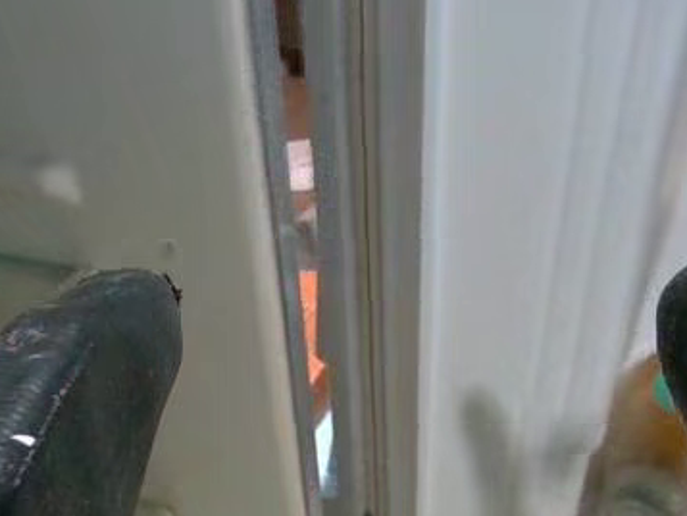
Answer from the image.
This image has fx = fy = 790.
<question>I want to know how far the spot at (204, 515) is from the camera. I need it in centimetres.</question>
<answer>The camera is 46.6 cm from the spot at (204, 515).</answer>
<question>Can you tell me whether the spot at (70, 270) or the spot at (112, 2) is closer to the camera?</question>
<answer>The spot at (112, 2) is closer.</answer>
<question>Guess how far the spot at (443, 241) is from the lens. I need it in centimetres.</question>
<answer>Roughly 31.9 cm from the viewpoint.</answer>
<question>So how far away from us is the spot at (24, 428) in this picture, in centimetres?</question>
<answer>6.4 cm.</answer>
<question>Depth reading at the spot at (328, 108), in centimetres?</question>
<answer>About 28.7 cm from the camera.</answer>
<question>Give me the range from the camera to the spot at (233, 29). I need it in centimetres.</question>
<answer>Its depth is about 27.3 cm.</answer>
